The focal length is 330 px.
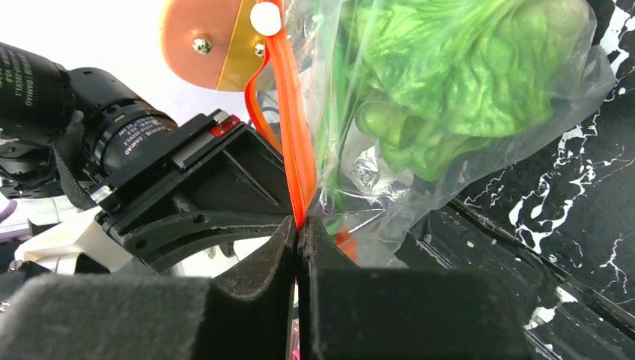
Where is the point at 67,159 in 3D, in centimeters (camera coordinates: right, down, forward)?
(-16.6, -1.6, 21.2)

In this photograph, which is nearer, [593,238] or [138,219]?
[138,219]

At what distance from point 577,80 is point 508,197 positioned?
116 mm

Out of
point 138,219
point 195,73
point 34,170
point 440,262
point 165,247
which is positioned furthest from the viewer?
point 195,73

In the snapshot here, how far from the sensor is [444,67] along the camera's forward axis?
17.8cm

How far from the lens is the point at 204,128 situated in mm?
198

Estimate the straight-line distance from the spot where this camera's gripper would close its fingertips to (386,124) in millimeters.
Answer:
71

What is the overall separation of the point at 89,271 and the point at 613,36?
14.59 inches

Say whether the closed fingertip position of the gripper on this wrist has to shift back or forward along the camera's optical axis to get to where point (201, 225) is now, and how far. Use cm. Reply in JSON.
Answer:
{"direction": "forward", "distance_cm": 3.7}

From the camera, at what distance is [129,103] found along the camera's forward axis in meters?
0.216

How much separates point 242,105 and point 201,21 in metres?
0.442

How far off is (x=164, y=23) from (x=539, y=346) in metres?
0.405

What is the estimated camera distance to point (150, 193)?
0.583 feet

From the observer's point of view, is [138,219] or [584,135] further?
[584,135]

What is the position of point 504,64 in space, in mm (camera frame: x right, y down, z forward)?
(110, -70, 191)

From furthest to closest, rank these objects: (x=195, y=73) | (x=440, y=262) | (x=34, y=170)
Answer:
(x=195, y=73) > (x=440, y=262) > (x=34, y=170)

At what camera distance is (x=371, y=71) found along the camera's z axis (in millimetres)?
165

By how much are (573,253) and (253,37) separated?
39.2 centimetres

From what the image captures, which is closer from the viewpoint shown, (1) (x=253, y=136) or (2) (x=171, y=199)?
(2) (x=171, y=199)

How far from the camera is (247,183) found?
202 millimetres

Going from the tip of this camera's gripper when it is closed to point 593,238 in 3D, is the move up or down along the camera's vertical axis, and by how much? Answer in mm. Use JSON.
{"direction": "down", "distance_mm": 26}

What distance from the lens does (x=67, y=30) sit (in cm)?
55.0

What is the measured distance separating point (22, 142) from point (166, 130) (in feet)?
0.249

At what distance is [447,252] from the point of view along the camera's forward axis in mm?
382

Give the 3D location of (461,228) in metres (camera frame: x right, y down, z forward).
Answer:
(0.160, 0.050, 0.360)

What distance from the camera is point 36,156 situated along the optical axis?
0.715ft

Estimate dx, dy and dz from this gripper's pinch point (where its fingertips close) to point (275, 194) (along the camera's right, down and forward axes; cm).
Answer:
(-1.8, -1.0, 5.3)
